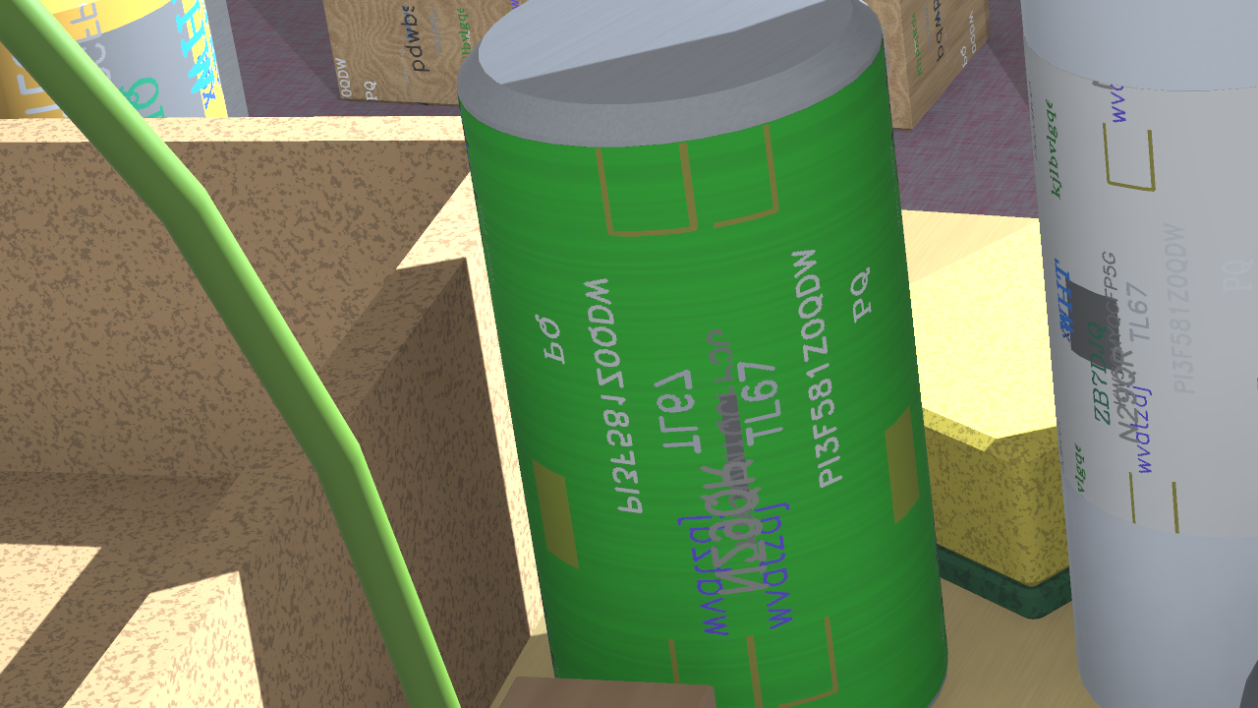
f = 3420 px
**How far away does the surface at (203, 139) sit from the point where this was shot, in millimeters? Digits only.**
635

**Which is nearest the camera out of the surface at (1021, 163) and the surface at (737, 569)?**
surface at (737, 569)

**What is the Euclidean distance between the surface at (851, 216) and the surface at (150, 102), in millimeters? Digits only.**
202

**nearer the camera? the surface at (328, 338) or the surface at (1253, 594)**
surface at (1253, 594)

